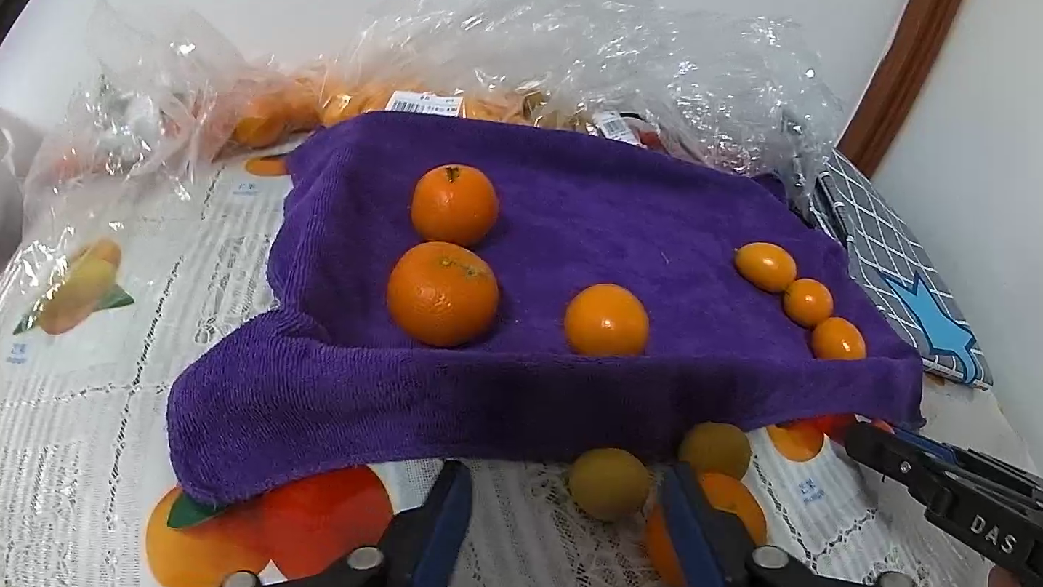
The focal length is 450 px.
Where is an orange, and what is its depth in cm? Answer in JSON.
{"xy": [443, 290], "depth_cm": 14.6}
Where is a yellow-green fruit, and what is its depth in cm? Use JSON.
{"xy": [608, 481], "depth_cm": 13.0}
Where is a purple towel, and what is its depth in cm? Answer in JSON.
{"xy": [317, 385], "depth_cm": 10.6}
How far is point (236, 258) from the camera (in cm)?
16.6
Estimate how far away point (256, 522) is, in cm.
10.0
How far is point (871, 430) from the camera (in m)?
0.173
